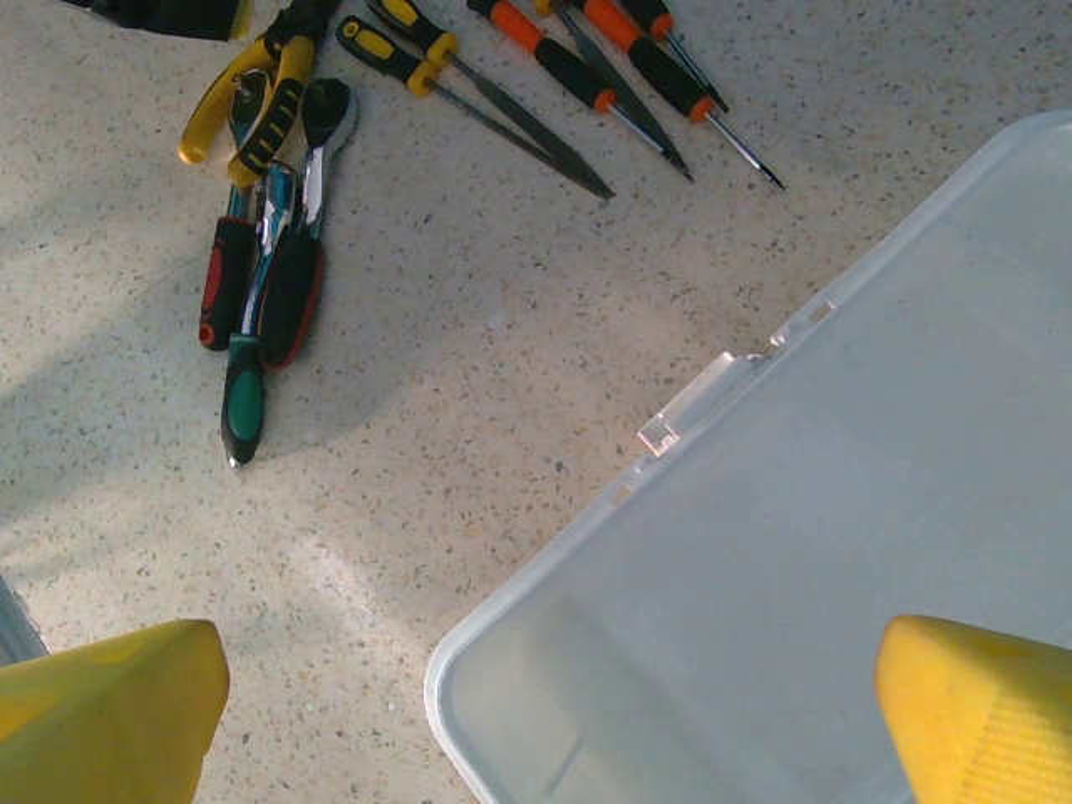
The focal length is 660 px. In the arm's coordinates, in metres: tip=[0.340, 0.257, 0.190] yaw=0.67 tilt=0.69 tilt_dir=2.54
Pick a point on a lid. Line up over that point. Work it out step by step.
Lid: at (858, 478)
Where the gripper would land: (653, 578)
Offset right in the image ≈ 0.078 m
Offset up in the image ≈ 0.037 m
Image right, in the arm's axes = (cos(yaw), sin(yaw)) = (cos(0.67), sin(0.67)) = (0.784, 0.621)
Image up, in the arm's axes = (-sin(yaw), cos(yaw)) = (-0.621, 0.784)
Move = offset right × image right + offset up × image up = 0.078 × (0.784, 0.621) + 0.037 × (-0.621, 0.784) = (0.038, 0.077) m
New position = tip + move = (0.340, 0.257) + (0.038, 0.077) = (0.378, 0.334) m
Length of the move = √(0.038² + 0.077²) = 0.086 m
Lined up to begin with (within 0.02 m)? 0.086 ≥ 0.02, so no
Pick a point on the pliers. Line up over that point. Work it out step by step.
Pliers: at (285, 51)
Where the gripper would land: (653, 578)
Offset right in the image ≈ -0.174 m
Offset up in the image ≈ 0.263 m
Image right, in the arm's axes = (cos(yaw), sin(yaw)) = (cos(0.67), sin(0.67)) = (0.784, 0.621)
Image up, in the arm's axes = (-sin(yaw), cos(yaw)) = (-0.621, 0.784)
Move = offset right × image right + offset up × image up = -0.174 × (0.784, 0.621) + 0.263 × (-0.621, 0.784) = (-0.300, 0.098) m
New position = tip + move = (0.340, 0.257) + (-0.300, 0.098) = (0.040, 0.355) m
Length of the move = √((-0.300)² + 0.098²) = 0.316 m
Lined up to begin with (within 0.02 m)? 0.316 ≥ 0.02, so no
